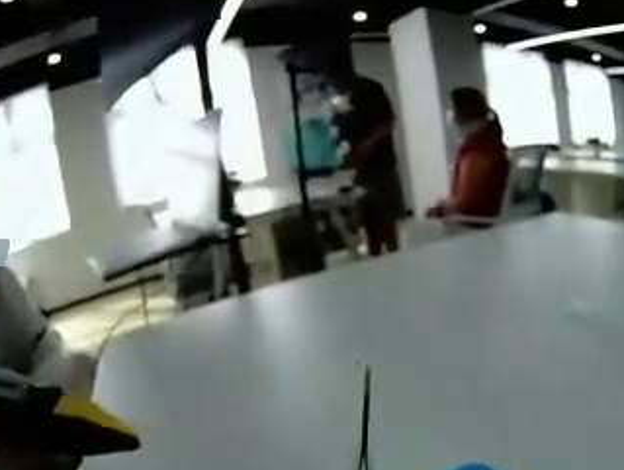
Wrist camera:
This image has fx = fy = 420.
Range to the spot at (538, 373), in millimetres? 349 mm
Given the spot at (153, 365) and the spot at (595, 239), return the one farther from the camera. The spot at (595, 239)
Estimate how far from the lens the spot at (24, 185) is. Measure in millimetres. 3490 mm
